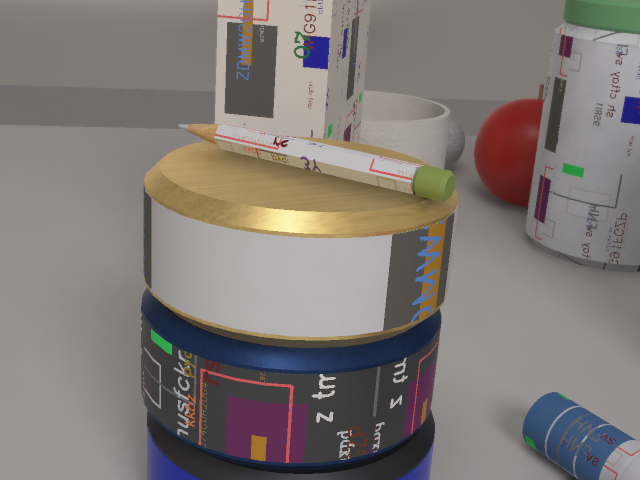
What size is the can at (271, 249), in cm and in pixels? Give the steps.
Actual size ≈ 8.1 cm
Endpoints: (143, 225), (448, 284)
Size in pixels = √((448 − 143)² + (284 − 225)²) = 311 px
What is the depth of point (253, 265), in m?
0.21
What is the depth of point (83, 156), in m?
0.65
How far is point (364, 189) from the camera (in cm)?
22.9
